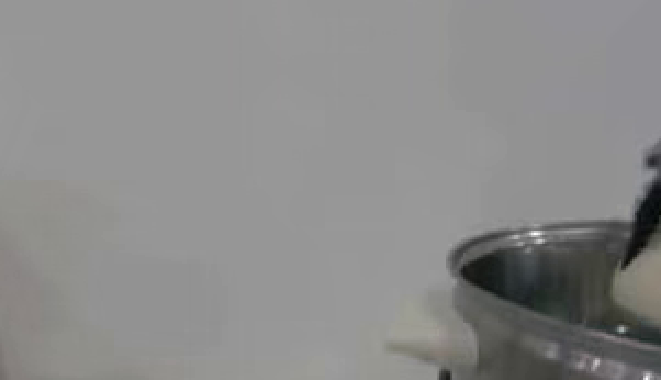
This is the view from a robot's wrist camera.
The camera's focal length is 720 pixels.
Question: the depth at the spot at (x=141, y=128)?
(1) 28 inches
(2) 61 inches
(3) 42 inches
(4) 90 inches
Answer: (1)

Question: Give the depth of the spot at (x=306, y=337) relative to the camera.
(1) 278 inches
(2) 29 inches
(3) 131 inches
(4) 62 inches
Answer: (2)

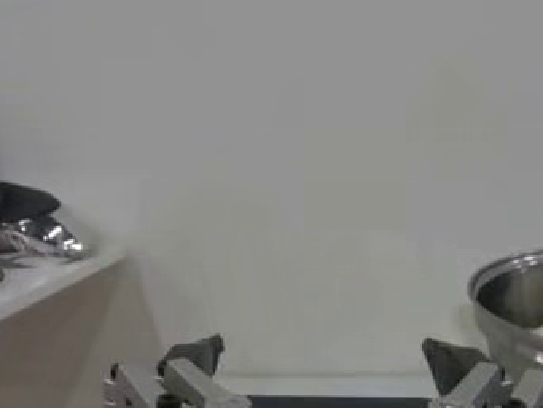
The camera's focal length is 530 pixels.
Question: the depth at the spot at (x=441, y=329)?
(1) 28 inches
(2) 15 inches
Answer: (1)

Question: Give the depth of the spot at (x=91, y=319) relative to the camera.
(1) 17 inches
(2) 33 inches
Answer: (2)

